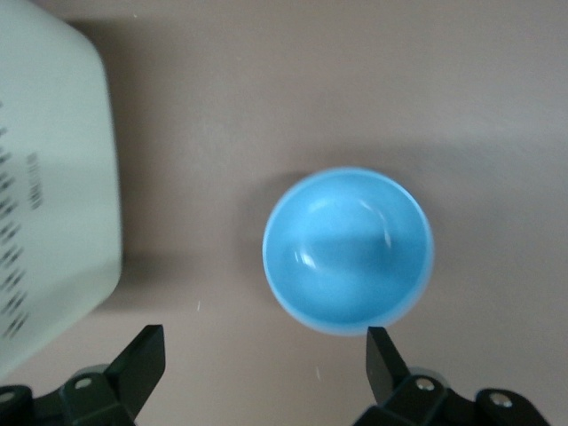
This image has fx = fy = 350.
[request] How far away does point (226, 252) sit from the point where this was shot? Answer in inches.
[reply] 13 in
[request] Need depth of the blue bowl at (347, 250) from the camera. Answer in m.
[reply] 0.31 m
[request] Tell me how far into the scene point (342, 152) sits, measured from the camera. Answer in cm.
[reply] 31 cm
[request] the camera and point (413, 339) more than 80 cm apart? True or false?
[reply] false
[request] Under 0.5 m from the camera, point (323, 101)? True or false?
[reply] true
